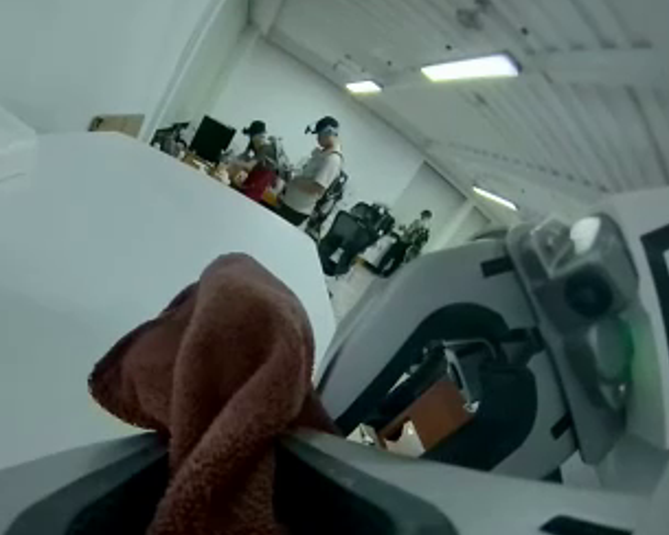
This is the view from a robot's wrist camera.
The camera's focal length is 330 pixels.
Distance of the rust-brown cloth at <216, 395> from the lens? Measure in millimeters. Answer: 91
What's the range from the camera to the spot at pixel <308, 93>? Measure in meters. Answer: 4.460
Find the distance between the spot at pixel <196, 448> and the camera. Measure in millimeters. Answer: 80
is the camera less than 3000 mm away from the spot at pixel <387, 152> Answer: no
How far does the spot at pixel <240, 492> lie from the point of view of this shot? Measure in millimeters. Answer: 79
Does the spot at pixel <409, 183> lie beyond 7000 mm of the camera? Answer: no
